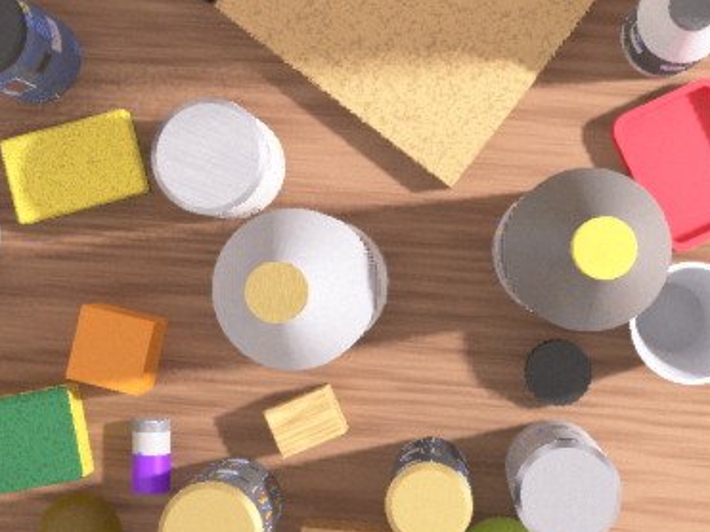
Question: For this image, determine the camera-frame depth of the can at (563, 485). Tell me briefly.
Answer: Around 34.4 inches.

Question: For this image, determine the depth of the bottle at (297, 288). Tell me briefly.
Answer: Around 27.3 inches.

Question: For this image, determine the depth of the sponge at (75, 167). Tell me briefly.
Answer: Around 38.9 inches.

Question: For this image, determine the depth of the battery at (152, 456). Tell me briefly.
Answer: Around 38.9 inches.

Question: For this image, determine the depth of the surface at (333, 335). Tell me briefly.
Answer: Around 29.7 inches.

